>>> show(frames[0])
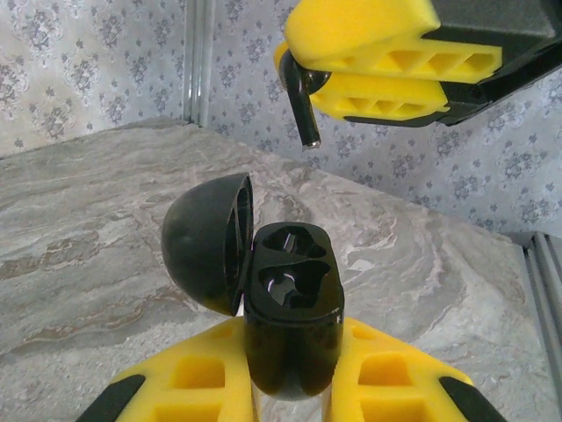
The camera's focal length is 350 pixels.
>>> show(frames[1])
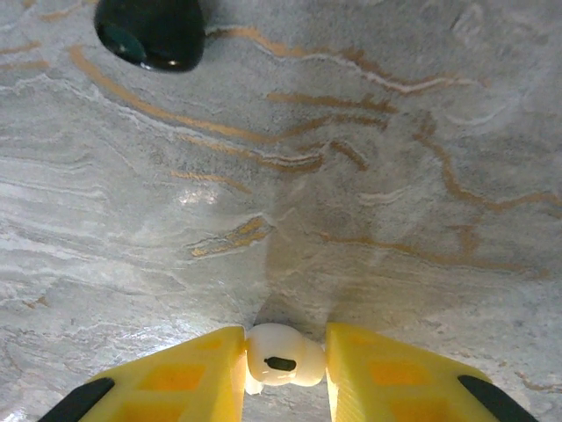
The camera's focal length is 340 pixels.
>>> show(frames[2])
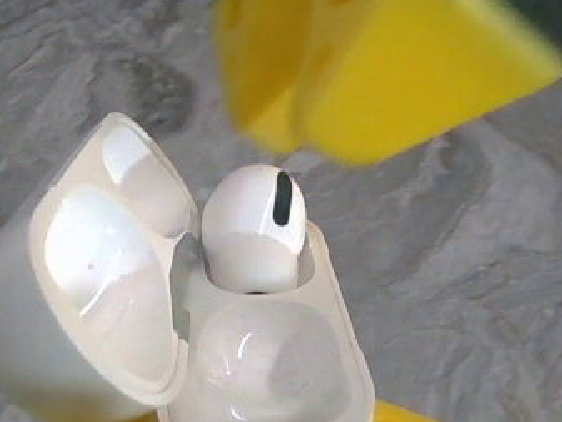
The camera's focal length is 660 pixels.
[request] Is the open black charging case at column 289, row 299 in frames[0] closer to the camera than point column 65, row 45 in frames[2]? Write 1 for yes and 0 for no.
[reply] 1
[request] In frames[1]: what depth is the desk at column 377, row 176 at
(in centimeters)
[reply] 6.7 cm.
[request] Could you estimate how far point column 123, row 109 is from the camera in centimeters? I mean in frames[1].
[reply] 7.0 cm.
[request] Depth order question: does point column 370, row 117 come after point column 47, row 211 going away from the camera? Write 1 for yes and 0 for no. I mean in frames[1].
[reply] 0
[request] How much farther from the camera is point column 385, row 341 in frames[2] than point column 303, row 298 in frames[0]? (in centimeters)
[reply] 25.1 cm.
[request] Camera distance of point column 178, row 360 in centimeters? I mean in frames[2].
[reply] 6.3 cm.
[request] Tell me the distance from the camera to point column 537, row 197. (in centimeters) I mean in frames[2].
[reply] 43.1 cm.
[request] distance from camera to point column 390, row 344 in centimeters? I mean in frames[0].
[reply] 6.9 cm.
